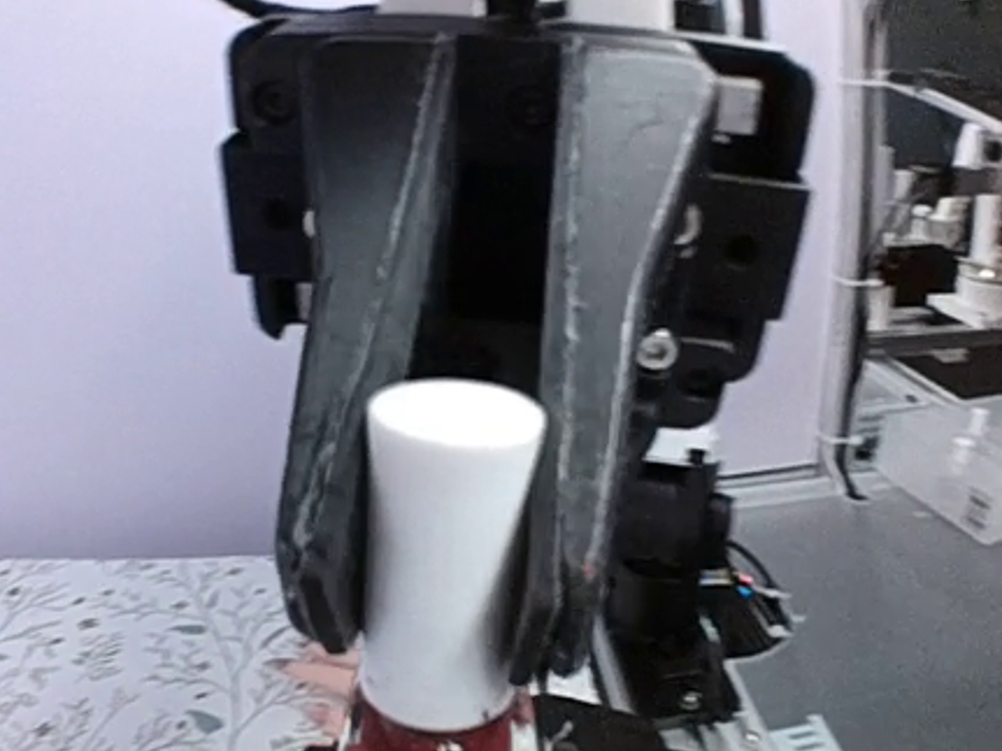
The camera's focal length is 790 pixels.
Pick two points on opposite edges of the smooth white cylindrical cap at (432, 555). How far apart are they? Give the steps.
Physical size ~ 1.3 cm
Opposite edges: (369, 554), (513, 558)
Size in pixels = sqrt((513 - 369)**2 + (558 - 554)**2) = 144 px
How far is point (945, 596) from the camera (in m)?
0.521
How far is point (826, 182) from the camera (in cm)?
64.0
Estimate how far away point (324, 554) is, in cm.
6.4
